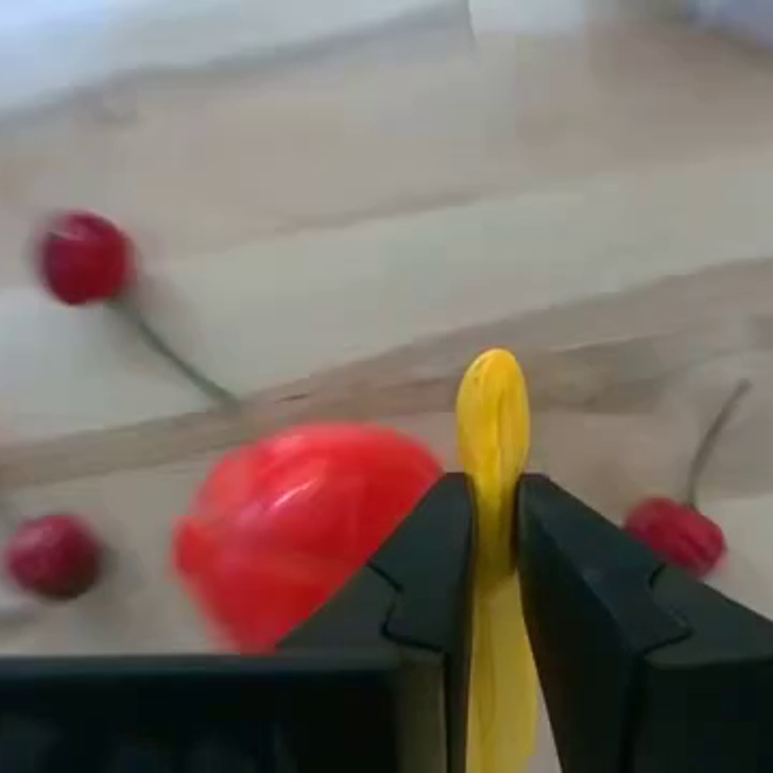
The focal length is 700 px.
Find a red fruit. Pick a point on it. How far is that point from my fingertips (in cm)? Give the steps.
Where the fingertips would meet: at (512, 501), depth ≈ 10.9 cm
Red fruit: at (299, 527), depth ≈ 13.7 cm
Ahead = object depth - fingertip depth = 13.7 - 10.9 = 2.8 cm
Right of the fingertips ≈ -3.9 cm
Down from the fingertips ≈ 1.0 cm
Distance = √(ahead² + right² + down²) = √(2.8² + (-3.9)² + 1.0²) = 4.9 cm
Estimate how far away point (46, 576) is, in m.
0.170
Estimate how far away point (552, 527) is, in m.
0.085
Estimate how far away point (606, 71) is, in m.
0.190
